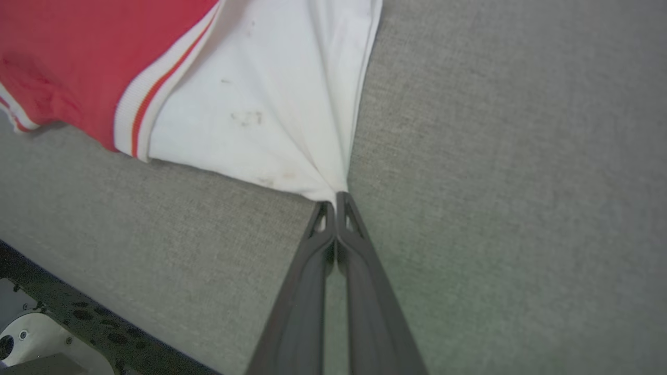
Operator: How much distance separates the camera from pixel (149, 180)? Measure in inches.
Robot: roughly 5.6 inches
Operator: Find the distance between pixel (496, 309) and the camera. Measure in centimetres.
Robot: roughly 13.2 centimetres
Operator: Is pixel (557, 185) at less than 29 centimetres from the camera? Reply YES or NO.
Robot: YES
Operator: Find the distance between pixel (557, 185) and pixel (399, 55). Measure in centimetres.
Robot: roughly 11.4 centimetres
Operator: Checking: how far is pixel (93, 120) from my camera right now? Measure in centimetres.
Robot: roughly 14.1 centimetres
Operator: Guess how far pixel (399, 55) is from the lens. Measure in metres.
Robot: roughly 0.144 metres
